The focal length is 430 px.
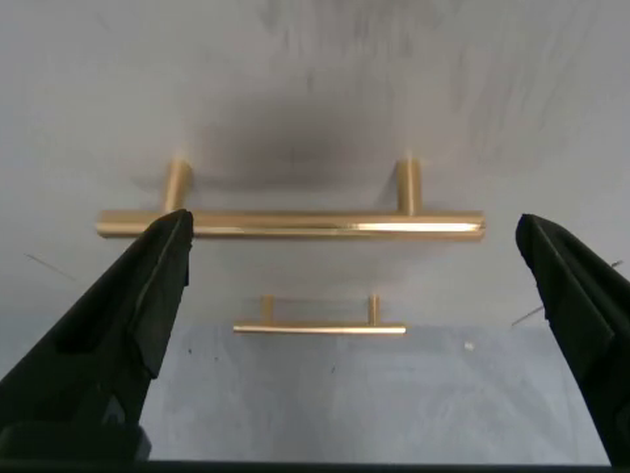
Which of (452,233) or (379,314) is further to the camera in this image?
(379,314)

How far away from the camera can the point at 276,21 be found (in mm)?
128

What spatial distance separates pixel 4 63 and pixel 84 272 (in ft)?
0.74

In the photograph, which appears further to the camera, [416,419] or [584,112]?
[416,419]

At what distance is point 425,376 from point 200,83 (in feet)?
1.64

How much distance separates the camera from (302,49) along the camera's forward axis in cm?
13.7

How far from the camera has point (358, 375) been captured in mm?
558

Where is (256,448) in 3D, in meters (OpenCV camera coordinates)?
(-0.070, 0.257, 0.529)

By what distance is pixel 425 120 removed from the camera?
0.17m

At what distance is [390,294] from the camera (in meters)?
0.38

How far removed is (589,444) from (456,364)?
17.8cm

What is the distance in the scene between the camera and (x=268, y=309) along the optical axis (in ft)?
1.32

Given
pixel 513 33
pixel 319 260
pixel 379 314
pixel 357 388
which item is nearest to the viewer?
pixel 513 33

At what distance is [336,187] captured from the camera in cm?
21.3

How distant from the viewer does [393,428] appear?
0.53 metres

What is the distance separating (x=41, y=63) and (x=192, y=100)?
4.8 cm

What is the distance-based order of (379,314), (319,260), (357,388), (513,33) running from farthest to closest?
(357,388) > (379,314) > (319,260) > (513,33)

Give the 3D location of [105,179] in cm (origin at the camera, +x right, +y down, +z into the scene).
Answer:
(-9.9, -2.7, 20.9)

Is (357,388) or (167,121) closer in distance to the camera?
(167,121)

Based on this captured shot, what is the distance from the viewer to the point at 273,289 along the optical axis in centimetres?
36.3

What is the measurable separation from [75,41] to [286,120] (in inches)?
2.86

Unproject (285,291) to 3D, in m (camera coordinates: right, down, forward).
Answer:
(-0.024, 0.046, 0.367)

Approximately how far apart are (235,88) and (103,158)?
7.8cm
